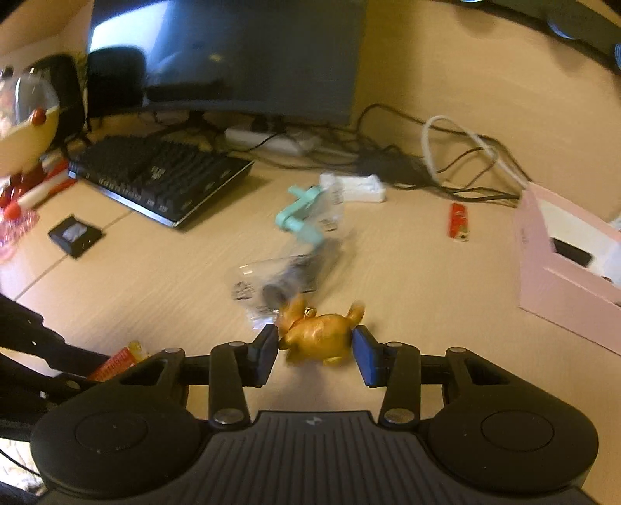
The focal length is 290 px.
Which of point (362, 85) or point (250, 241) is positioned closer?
point (250, 241)

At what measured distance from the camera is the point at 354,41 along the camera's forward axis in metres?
0.264

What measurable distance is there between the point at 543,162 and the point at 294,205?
39.5cm

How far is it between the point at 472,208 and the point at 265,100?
334mm

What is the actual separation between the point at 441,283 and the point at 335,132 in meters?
0.353

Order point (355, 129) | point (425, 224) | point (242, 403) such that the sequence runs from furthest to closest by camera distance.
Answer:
point (355, 129), point (425, 224), point (242, 403)

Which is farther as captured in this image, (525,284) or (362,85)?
(362,85)

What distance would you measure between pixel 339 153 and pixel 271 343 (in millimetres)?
428

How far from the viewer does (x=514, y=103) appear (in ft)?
1.000

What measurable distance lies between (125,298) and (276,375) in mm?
154

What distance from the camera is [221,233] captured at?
0.298 meters

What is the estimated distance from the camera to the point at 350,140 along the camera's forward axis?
0.477m

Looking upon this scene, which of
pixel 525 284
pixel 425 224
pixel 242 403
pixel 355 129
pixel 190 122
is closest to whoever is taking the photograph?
pixel 242 403

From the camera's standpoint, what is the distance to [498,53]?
272mm

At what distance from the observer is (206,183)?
1.039 feet

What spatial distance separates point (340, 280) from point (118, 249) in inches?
9.59

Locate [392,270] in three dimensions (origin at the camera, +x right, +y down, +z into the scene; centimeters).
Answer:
(7.5, 0.6, 26.2)

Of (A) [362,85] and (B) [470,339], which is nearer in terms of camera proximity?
(B) [470,339]

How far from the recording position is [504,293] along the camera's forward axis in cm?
24.2

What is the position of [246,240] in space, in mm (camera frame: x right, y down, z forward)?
(-66, -24, 288)

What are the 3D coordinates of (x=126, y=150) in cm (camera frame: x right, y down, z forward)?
(-32.3, -19.8, 40.2)

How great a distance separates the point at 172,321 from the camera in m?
0.206

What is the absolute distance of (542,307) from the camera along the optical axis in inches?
8.24
